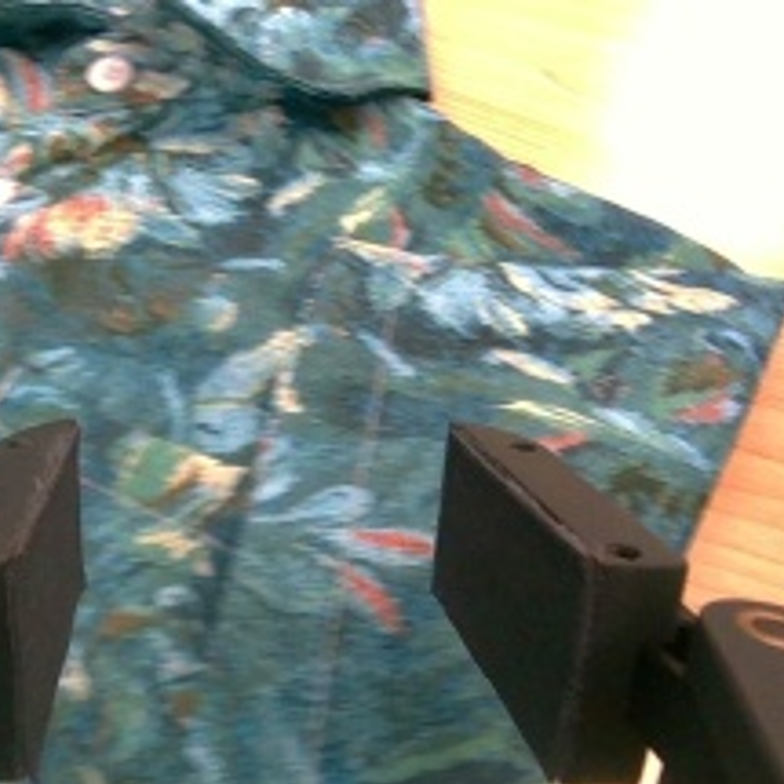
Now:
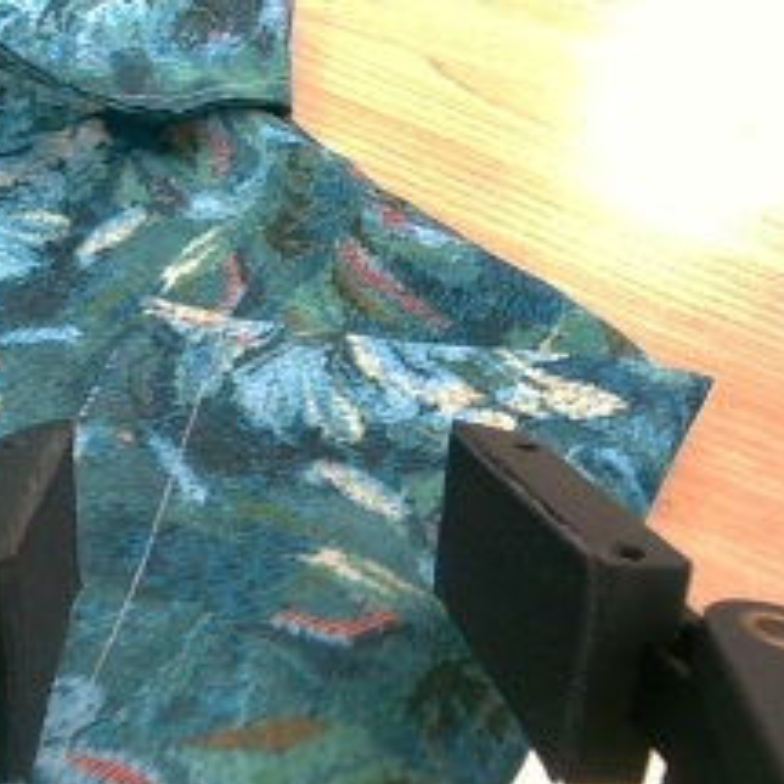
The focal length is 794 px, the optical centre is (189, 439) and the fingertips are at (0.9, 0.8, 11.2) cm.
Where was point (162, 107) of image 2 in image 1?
[336, 91]
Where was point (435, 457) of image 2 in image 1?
[590, 343]
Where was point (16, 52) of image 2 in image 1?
[232, 44]
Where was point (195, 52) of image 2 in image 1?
[354, 53]
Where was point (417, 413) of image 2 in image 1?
[567, 316]
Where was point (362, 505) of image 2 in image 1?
[536, 376]
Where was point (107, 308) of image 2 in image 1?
[300, 247]
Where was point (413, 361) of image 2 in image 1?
[557, 280]
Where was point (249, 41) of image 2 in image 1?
[398, 44]
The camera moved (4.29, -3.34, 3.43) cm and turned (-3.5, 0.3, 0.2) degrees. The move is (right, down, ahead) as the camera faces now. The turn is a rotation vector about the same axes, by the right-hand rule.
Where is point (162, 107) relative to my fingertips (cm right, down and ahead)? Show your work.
In image 1: (336, 91)
Lens distortion: small
Without the rotation = (336, 91) rotated by (3.5, -0.3, -0.2) degrees = (335, 31)
Disparity in x = 335 - 162 = 173 px
Pixels from centre = 335 - 189 = 146 px
Depth = (focal length * move right - pixels from centre * move ahead) / disparity = (794 * 4.29 - 146 * 3.43) / 173 = (3406.26 - 500.78) / 173 = 2905.48 / 173 = 16.8 cm
Right of the camera = (x - centre x) * depth / focal length = (162 - 189) * 16.8 / 794 = -0.6 cm
Down from the camera = (y - centre y) * depth / focal length = (107 - 439) * 16.8 / 794 = -7.0 cm
Offset = (right, down, depth) - fingertips = (-0.6, -7.0, 16.8) - (0.9, 0.8, 11.2) = (-1.5, -7.8, 5.6) cm
Between the fingers? no
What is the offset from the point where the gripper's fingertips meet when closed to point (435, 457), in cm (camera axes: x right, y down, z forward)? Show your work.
In image 1: (590, 343)
Lens distortion: small
Without the rotation = (590, 343) rotated by (3.5, -0.3, -0.2) degrees = (588, 292)
Disparity in y = 292 - 457 = -165 px
Pixels from centre = 292 - 439 = -147 px
Depth = (focal length * move down - pixels from centre * move ahead) / disparity = (794 * (-3.34) - (-147) * 3.43) / (-165) = (-2651.96 - (-504.21)) / (-165) = -2147.75 / (-165) = 13.0 cm
Right of the camera = (x - centre x) * depth / focal length = (435 - 189) * 13.0 / 794 = 4.0 cm
Down from the camera = (y - centre y) * depth / focal length = (457 - 439) * 13.0 / 794 = 0.3 cm
Offset = (right, down, depth) - fingertips = (4.0, 0.3, 13.0) - (0.9, 0.8, 11.2) = (3.1, -0.5, 1.8) cm
Between the fingers? no
